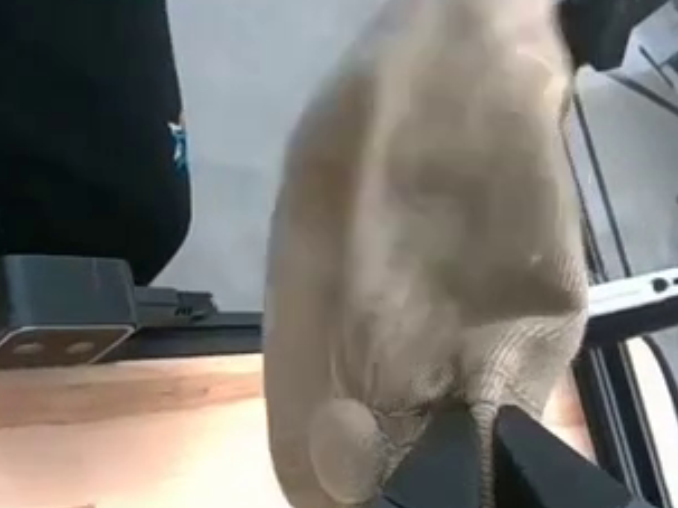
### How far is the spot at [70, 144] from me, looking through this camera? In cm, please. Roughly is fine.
68 cm.

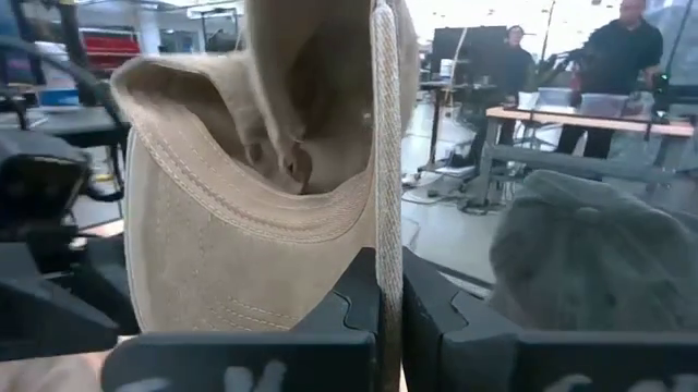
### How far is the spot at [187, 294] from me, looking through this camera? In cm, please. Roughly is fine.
15 cm.

